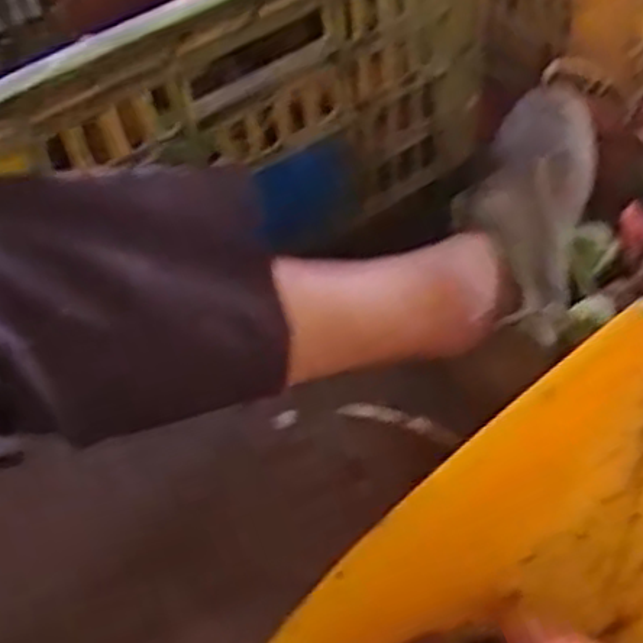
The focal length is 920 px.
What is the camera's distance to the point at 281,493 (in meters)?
0.637

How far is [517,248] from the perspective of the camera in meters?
0.652

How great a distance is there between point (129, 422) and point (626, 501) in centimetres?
28.4

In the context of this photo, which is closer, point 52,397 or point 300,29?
point 52,397

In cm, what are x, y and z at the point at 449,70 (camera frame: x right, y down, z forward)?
(9.2, -18.0, 64.1)

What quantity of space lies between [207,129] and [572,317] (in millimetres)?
261

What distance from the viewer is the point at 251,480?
25.41 inches

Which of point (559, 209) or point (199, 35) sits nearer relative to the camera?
point (199, 35)

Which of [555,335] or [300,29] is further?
[555,335]

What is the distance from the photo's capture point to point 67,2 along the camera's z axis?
728 millimetres

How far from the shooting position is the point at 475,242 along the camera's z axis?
0.636 metres

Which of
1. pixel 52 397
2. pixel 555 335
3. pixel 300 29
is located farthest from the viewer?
pixel 555 335

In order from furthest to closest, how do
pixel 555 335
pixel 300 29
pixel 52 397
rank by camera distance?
1. pixel 555 335
2. pixel 300 29
3. pixel 52 397

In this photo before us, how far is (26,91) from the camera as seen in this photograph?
0.451 metres

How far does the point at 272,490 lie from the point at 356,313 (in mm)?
144

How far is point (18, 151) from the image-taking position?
468 mm

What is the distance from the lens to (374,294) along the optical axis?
586mm

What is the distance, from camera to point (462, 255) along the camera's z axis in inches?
24.45

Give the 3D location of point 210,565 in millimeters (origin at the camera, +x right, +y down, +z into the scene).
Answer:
(-72, 158, 621)

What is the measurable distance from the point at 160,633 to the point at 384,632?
6.70 inches

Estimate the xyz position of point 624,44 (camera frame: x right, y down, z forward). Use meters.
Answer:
(0.263, -0.240, 0.771)

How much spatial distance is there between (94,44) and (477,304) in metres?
0.296

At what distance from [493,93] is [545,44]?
7.09 inches
